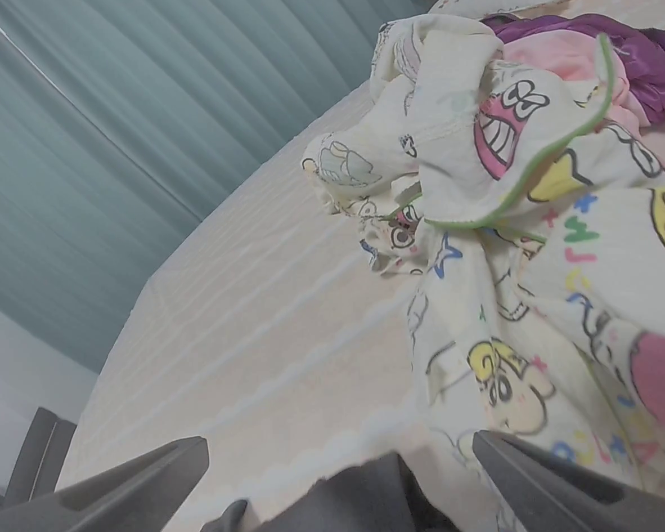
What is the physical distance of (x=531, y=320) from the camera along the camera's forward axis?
9.8 cm

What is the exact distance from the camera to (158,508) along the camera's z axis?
5.2cm

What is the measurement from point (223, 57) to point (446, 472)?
1.540 m

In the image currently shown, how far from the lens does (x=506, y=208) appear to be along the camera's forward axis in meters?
0.102

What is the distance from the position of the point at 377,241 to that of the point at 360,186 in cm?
4.0

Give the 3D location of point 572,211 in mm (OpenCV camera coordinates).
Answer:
(77, -19, 77)

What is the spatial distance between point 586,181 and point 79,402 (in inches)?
105.76

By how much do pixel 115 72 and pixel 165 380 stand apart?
1464 mm

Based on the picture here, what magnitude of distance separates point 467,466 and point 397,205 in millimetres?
149

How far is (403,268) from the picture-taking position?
0.706ft

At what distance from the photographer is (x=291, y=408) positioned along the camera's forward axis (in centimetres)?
19.6

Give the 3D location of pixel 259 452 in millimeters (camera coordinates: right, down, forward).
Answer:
(-54, 135, 184)

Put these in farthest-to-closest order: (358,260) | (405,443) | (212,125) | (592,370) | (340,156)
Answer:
1. (212,125)
2. (358,260)
3. (340,156)
4. (405,443)
5. (592,370)

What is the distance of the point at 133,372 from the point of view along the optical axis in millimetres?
510

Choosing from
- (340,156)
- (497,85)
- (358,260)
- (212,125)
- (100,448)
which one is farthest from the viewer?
(212,125)

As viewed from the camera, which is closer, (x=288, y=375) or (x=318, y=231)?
(x=288, y=375)

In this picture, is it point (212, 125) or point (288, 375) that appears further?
point (212, 125)

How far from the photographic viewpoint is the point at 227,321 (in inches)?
14.12

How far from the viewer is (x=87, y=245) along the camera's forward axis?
1391 mm

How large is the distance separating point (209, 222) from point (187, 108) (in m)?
0.639

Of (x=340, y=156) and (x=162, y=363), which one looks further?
(x=162, y=363)

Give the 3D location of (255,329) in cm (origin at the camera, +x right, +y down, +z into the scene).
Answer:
(-8.2, 6.7, 30.0)

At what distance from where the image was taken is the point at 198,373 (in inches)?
12.62
